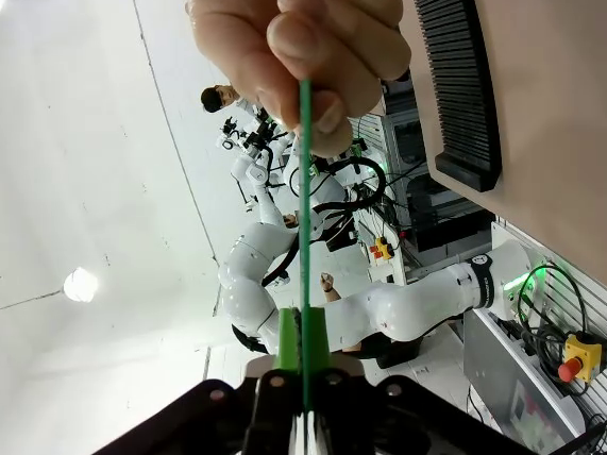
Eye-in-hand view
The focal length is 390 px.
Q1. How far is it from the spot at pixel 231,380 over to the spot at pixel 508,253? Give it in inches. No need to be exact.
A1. approximately 132 in

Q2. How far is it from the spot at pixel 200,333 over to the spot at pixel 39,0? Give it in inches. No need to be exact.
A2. approximately 203 in

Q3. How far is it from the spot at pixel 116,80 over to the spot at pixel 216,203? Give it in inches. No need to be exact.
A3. approximately 91 in

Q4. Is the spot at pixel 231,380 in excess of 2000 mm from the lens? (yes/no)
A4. yes

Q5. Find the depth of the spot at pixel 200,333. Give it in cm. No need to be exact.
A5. approximately 450 cm

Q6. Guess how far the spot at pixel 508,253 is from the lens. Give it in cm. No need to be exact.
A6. approximately 81 cm

